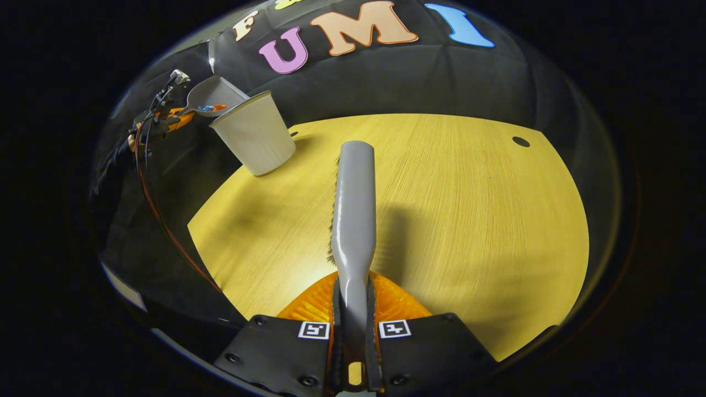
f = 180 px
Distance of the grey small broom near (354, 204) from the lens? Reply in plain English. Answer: Roughly 4.8 inches from the viewpoint.
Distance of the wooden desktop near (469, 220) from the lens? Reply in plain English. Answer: Roughly 7.1 inches from the viewpoint.
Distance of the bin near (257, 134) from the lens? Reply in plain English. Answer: Roughly 12.4 inches from the viewpoint.
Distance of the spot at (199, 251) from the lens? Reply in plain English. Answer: Roughly 12.3 inches from the viewpoint.
